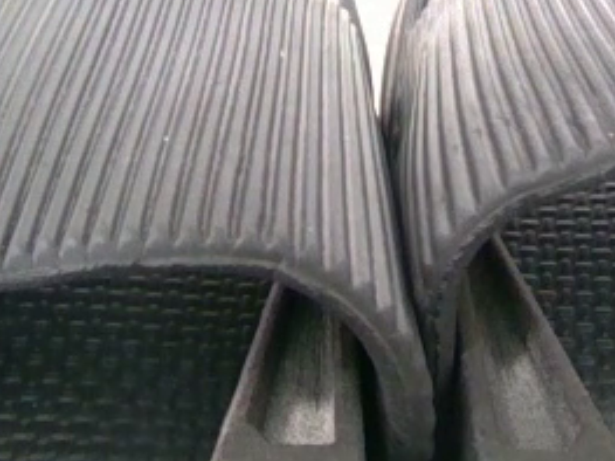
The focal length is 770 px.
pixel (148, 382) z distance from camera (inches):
5
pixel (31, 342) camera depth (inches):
5
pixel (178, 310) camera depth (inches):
5
